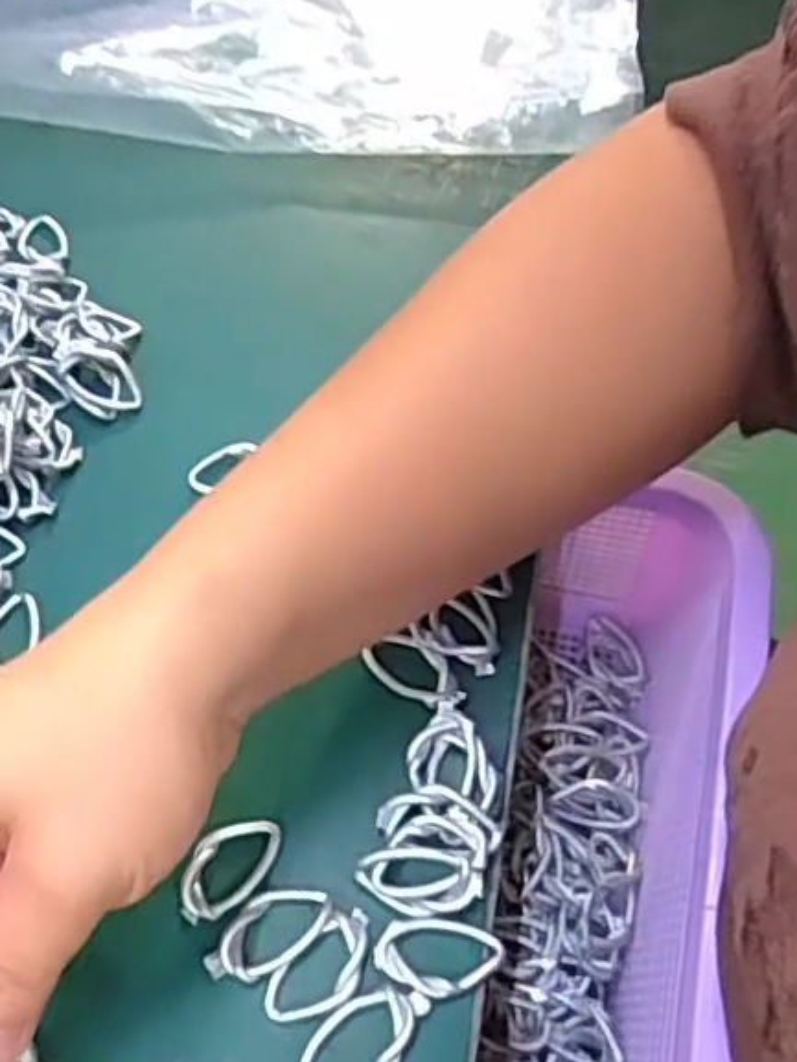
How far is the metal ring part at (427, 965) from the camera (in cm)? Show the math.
Opposite edges: (373, 959), (499, 959)
Actual size ≈ 3.3 cm
Size in the image = 499 - 373 = 126 px
Focal length ≈ 1060 px
Depth = focal length · actual size / size in the image = 1060 · 3.3 / 126 = 27.8 cm
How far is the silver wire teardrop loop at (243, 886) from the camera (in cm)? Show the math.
Opposite edges: (260, 819), (193, 925)
Actual size ≈ 3.4 cm
Size in the image = √((260 - 193)² + (925 - 819)²) = 125 px
Depth = focal length · actual size / size in the image = 1060 · 3.4 / 125 = 28.8 cm
